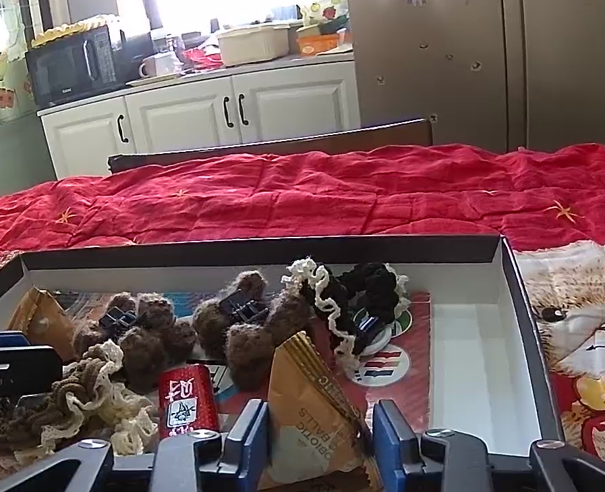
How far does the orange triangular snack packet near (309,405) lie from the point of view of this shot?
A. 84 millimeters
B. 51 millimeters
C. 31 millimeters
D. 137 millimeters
D
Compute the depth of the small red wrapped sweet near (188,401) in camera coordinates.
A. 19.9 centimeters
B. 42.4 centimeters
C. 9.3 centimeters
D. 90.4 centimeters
A
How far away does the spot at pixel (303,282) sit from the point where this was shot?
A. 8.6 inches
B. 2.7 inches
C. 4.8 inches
A
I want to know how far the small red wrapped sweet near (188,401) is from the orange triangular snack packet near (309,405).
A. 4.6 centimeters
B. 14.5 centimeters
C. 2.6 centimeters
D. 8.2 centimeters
D
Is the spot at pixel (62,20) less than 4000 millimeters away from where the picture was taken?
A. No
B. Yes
B
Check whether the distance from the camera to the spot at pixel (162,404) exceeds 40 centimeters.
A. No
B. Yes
A
